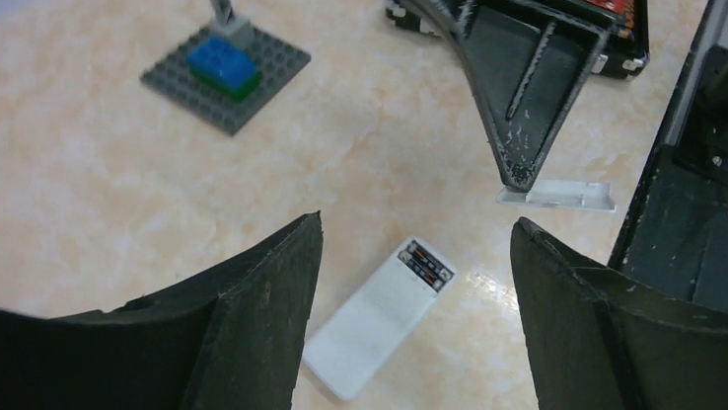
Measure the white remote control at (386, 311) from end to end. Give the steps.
True size ~ 13.1 cm
Edges: (320, 380), (440, 255)
Size in pixels = sqrt((440 - 320)**2 + (380 - 255)**2) = 173 px
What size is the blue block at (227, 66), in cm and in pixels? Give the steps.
True size ~ 6.1 cm
Edges: (195, 47), (250, 80)
Size in pixels = sqrt((250 - 195)**2 + (80 - 47)**2) = 64 px
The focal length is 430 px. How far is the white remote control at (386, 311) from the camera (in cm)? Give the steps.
Depth = focal length * true size / size in pixels = 430 * 13.1 / 173 = 32.6 cm
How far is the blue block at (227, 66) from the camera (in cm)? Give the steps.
Depth = focal length * true size / size in pixels = 430 * 6.1 / 64 = 41.0 cm
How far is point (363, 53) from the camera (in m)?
0.49
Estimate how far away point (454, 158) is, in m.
0.42
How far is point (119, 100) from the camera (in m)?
0.44
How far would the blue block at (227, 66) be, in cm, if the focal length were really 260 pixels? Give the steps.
Depth = focal length * true size / size in pixels = 260 * 6.1 / 64 = 24.8 cm
